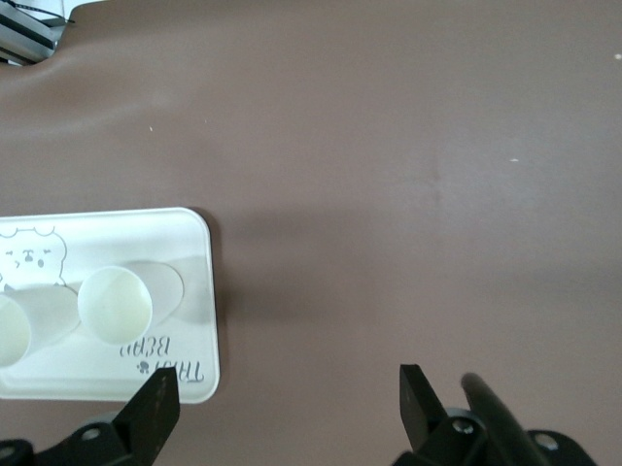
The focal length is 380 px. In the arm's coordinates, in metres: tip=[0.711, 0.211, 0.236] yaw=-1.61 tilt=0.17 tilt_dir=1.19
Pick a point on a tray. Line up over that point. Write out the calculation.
Tray: at (81, 368)
Where the gripper would land: (338, 277)
Error right in the image ≈ -0.311 m
Error up in the image ≈ -0.113 m
Image right, in the arm's axes = (cos(yaw), sin(yaw)) = (cos(-1.61), sin(-1.61)) = (-0.039, -0.999)
Image up, in the arm's axes = (-sin(yaw), cos(yaw)) = (0.999, -0.039)
Move = error right × image right + error up × image up = -0.311 × (-0.039, -0.999) + (-0.113) × (0.999, -0.039) = (-0.101, 0.315) m
New position = tip + move = (0.711, 0.211) + (-0.101, 0.315) = (0.610, 0.526) m
Length of the move = √((-0.101)² + 0.315²) = 0.331 m
Lined up to begin with (within 0.02 m)? 0.331 ≥ 0.02, so no
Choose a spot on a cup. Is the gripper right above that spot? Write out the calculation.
Cup: at (123, 300)
Where the gripper would land: (338, 277)
Error right in the image ≈ -0.204 m
Error up in the image ≈ -0.014 m
Image right, in the arm's axes = (cos(yaw), sin(yaw)) = (cos(-1.61), sin(-1.61)) = (-0.039, -0.999)
Image up, in the arm's axes = (-sin(yaw), cos(yaw)) = (0.999, -0.039)
Move = error right × image right + error up × image up = -0.204 × (-0.039, -0.999) + (-0.014) × (0.999, -0.039) = (-0.006, 0.204) m
New position = tip + move = (0.711, 0.211) + (-0.006, 0.204) = (0.705, 0.415) m
Length of the move = √((-0.006)² + 0.204²) = 0.204 m
Lined up (within 0.02 m)? 0.204 ≥ 0.02, so no
